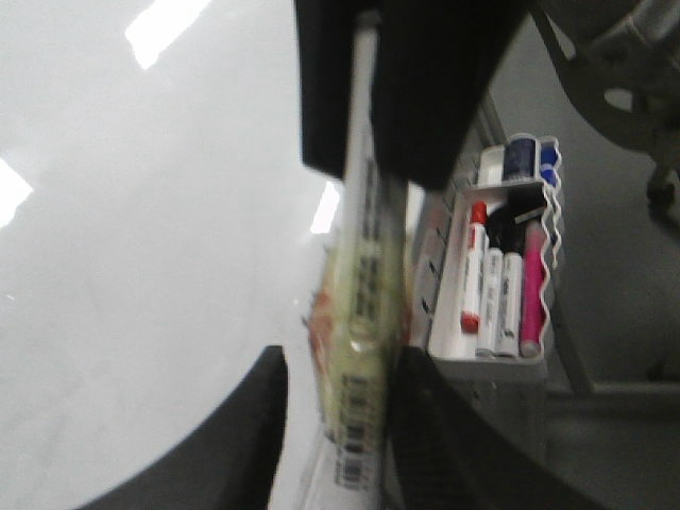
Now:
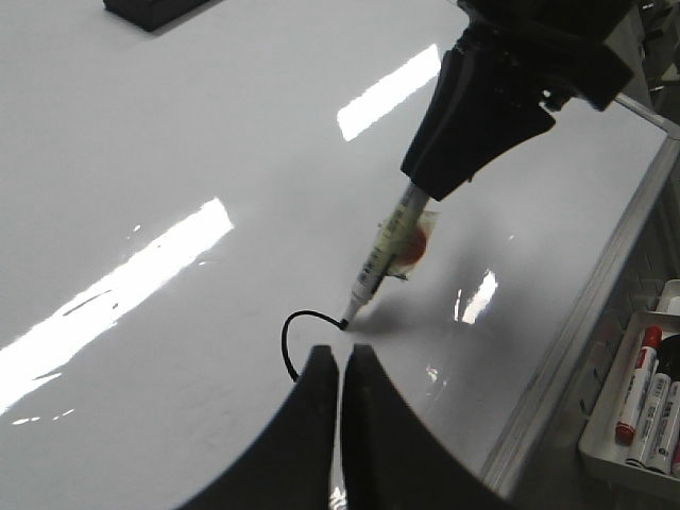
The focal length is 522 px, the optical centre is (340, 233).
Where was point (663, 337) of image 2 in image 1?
[488, 211]
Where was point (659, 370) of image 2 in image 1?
[490, 246]
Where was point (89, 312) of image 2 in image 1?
out of view
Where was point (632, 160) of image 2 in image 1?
hidden
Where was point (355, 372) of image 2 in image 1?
on the gripper
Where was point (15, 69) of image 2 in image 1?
out of view
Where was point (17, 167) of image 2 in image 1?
out of view
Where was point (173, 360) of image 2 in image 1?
out of view
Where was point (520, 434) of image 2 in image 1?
hidden
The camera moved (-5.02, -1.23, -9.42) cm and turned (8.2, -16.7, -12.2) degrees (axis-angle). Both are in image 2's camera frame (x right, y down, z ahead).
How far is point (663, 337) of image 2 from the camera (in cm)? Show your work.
In image 1: (488, 211)
Lens distortion: small
Corrected for the turn = (488, 211) rotated by (-8.2, 16.7, 12.2) degrees = (667, 343)
Disparity in y = 343 - 337 = 6 px, too small to triangulate
Depth by eye: about 52.2 cm
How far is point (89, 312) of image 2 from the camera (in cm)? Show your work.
In image 1: out of view, so can't triangulate
Depth by eye: about 27.5 cm
